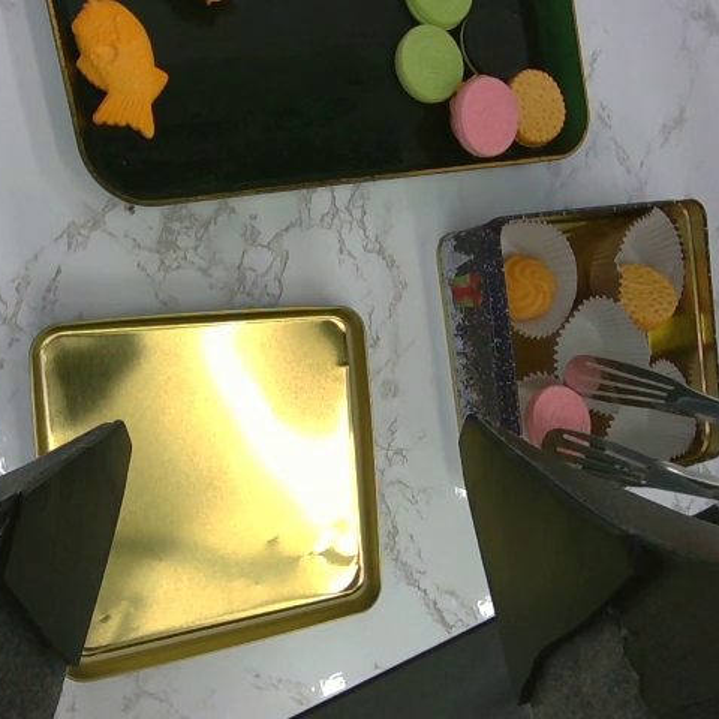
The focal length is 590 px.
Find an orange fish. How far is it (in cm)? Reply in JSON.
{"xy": [119, 65], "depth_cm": 27.5}
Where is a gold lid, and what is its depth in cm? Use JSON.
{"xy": [201, 465], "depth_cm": 31.0}
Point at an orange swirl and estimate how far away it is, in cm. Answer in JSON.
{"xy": [529, 285], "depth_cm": 36.0}
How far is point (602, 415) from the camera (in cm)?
37.2
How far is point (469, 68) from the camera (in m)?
0.36
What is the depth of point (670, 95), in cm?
43.5
